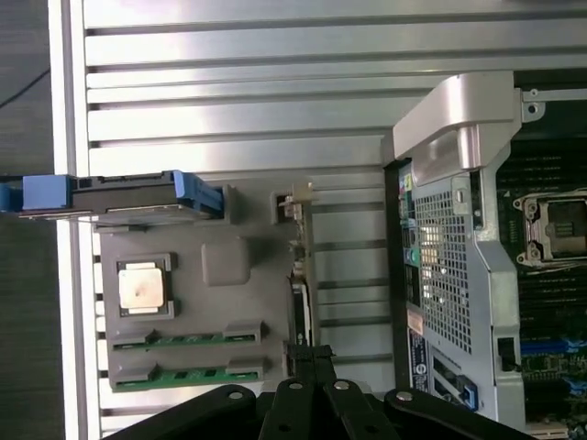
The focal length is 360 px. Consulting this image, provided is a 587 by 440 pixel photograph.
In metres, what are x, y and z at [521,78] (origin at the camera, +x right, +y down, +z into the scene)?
(0.137, -0.087, 0.214)

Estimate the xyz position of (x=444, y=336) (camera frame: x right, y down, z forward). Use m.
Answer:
(0.117, 0.087, 0.277)

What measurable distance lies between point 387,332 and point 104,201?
295 mm

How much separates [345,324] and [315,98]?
24.0cm

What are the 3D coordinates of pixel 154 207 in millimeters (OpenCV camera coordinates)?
(-86, -10, 223)

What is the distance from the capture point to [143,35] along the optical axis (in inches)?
14.94

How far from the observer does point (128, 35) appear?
1.244 ft

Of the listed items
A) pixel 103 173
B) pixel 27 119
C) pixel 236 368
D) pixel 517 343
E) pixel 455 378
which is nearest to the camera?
pixel 517 343

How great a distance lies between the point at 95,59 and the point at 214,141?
6.06 inches

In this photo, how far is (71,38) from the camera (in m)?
0.38

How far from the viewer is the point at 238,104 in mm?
380

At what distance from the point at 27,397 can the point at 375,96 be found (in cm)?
144.4

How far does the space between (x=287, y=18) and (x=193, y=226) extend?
242mm

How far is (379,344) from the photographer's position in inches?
14.83

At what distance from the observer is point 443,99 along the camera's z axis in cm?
22.4

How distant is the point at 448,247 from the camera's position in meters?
0.26

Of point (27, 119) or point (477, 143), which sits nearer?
point (477, 143)

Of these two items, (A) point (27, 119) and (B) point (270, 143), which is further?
(A) point (27, 119)

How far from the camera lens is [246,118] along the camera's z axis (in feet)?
1.25

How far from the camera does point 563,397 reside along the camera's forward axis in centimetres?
36.0

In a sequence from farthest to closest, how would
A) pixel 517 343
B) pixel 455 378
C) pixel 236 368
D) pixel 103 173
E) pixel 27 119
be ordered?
1. pixel 27 119
2. pixel 103 173
3. pixel 236 368
4. pixel 455 378
5. pixel 517 343

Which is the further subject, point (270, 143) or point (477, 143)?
point (270, 143)

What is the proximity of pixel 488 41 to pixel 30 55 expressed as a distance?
4.789 feet
